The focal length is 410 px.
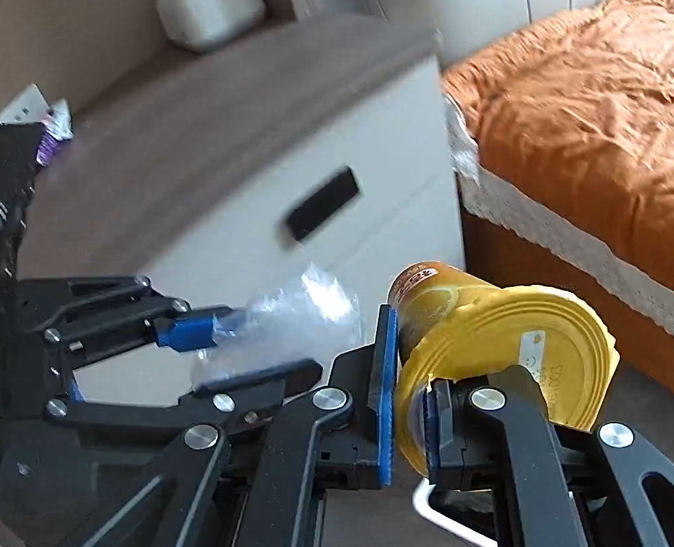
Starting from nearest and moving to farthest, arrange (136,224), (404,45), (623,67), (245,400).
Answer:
1. (245,400)
2. (136,224)
3. (404,45)
4. (623,67)

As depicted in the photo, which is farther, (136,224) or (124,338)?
(136,224)

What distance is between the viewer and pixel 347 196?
36.7 cm

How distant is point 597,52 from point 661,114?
23.3 cm

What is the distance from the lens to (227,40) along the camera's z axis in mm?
439

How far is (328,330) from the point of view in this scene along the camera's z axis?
17.5 centimetres

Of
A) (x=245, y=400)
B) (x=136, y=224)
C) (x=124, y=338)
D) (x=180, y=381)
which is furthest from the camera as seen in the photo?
(x=180, y=381)

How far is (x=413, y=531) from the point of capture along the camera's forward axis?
2.467 ft

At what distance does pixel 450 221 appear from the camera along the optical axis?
0.513m

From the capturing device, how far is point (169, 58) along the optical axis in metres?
0.486

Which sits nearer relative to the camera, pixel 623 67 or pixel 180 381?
pixel 180 381

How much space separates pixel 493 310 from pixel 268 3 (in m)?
0.513

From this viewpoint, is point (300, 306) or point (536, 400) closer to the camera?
point (536, 400)

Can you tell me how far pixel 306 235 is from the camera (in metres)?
0.361

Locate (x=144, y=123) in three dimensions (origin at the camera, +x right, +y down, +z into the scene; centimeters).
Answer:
(-20.1, -14.3, 36.6)

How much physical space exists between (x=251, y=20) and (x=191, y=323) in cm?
43.0

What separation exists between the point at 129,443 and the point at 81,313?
0.083 metres

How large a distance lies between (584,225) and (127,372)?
0.607m

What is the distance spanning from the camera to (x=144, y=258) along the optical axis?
0.834ft

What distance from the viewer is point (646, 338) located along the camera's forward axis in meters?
0.558

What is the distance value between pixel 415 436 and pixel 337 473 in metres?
0.027

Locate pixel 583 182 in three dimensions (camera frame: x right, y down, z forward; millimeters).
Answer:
(357, -127, 510)

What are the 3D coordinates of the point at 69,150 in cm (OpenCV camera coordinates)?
(-33.8, -13.4, 41.2)
